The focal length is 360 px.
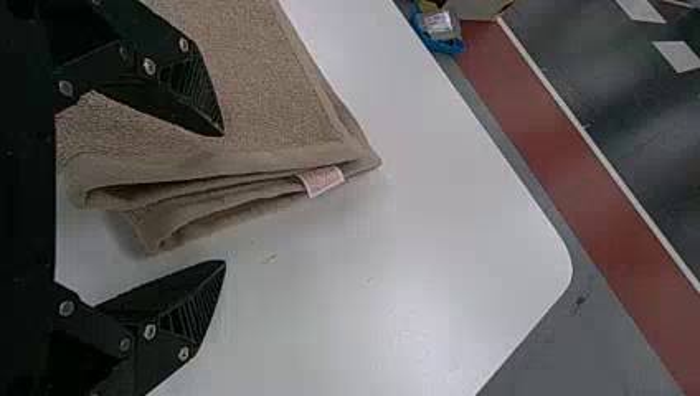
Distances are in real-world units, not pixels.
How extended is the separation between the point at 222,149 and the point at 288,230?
6.4 cm

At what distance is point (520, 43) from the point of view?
2.690 metres

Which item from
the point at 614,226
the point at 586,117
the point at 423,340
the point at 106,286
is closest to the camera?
the point at 106,286

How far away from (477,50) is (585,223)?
1237 millimetres

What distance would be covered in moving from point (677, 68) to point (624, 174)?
12.325 ft

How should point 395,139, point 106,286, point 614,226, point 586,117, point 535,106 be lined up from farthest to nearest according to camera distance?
point 586,117 → point 535,106 → point 614,226 → point 395,139 → point 106,286

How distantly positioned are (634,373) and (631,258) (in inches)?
27.19

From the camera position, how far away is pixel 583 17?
12.743 feet

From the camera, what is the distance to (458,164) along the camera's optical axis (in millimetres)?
332

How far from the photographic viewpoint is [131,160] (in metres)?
0.192

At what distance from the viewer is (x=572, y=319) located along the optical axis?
1524 mm

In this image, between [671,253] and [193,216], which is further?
[671,253]

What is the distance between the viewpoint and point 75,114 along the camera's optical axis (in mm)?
191

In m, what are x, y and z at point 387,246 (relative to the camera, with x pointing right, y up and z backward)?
(0.022, -0.035, -0.252)

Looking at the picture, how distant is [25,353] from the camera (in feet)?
0.321

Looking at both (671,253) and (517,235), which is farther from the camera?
(671,253)

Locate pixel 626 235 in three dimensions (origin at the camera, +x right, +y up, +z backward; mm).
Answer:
(1588, -226, -2079)

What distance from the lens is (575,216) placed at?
191.0cm

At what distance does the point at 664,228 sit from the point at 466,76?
1687 millimetres

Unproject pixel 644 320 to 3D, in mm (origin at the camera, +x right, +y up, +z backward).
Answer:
(1442, -621, -1771)

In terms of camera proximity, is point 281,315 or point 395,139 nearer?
point 281,315

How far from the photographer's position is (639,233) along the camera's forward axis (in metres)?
2.164

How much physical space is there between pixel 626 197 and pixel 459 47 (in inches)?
58.02
